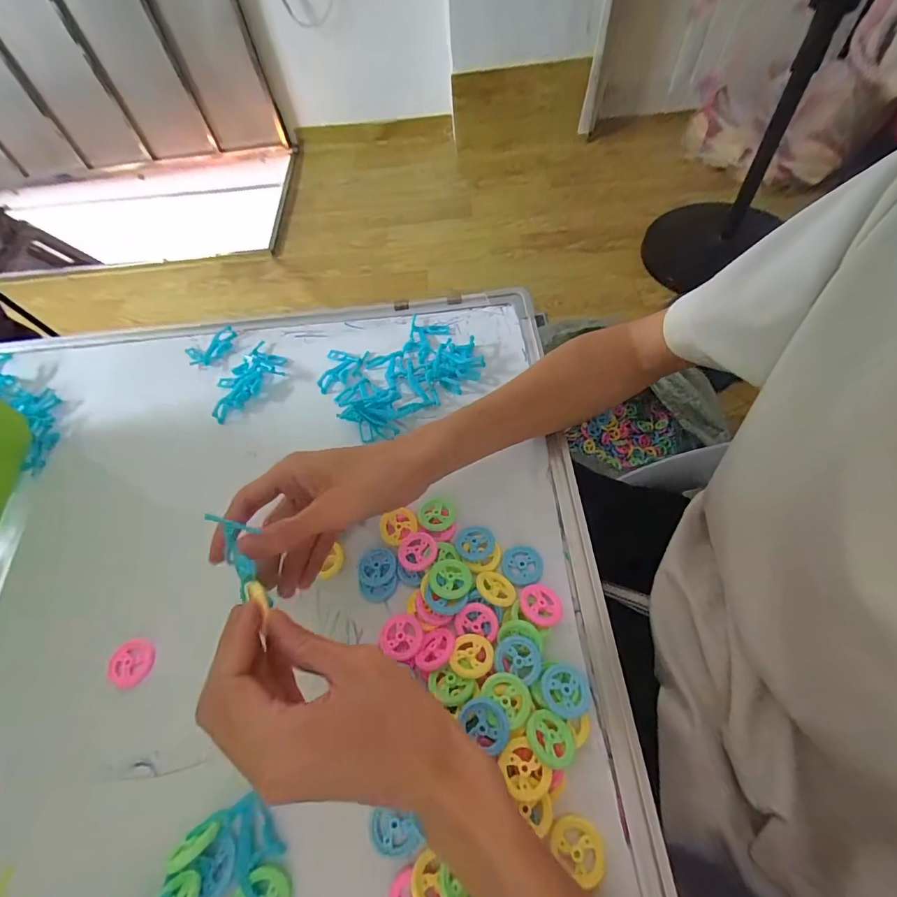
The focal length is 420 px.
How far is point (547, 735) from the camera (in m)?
0.245
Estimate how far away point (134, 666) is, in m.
0.300
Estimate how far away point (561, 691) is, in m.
0.261
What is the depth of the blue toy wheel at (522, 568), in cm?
31.5
